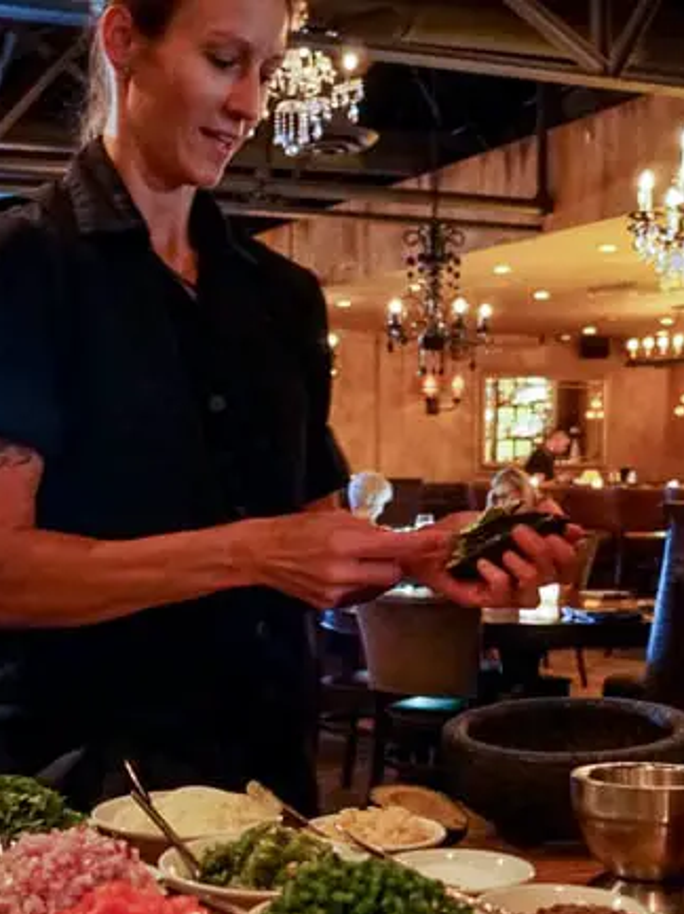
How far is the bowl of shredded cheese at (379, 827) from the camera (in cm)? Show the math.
Opposite edges: (313, 826), (446, 831)
Actual span parallel to the image plane: about 13.5 cm
Span in pixels = sqrt((446 - 313)^2 + (831 - 826)^2) = 133 px
Focal length: about 1440 px
Distance from the camera = focal length * actual span / span in pixels = 1440 * 13.5 / 133 = 146.2 cm
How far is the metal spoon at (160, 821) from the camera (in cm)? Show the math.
Opposite edges: (121, 762), (198, 876)
Actual span parallel to the image plane: about 13.4 cm
Span in pixels = sqrt((198 - 121)^2 + (876 - 762)^2) = 138 px
Distance from the camera = focal length * actual span / span in pixels = 1440 * 13.4 / 138 = 139.8 cm
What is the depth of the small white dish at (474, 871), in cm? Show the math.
Opposite edges: (398, 860), (534, 867)
Actual span parallel to the image plane: about 12.8 cm
Span in pixels = sqrt((534 - 398)^2 + (867 - 860)^2) = 136 px
Distance from the camera = focal length * actual span / span in pixels = 1440 * 12.8 / 136 = 135.5 cm
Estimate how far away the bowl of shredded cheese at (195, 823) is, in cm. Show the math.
Opposite edges: (101, 831), (271, 806)
Actual span parallel to the image plane: about 17.0 cm
Span in pixels = sqrt((271 - 101)^2 + (831 - 806)^2) = 172 px
Distance from the camera = focal length * actual span / span in pixels = 1440 * 17.0 / 172 = 142.3 cm
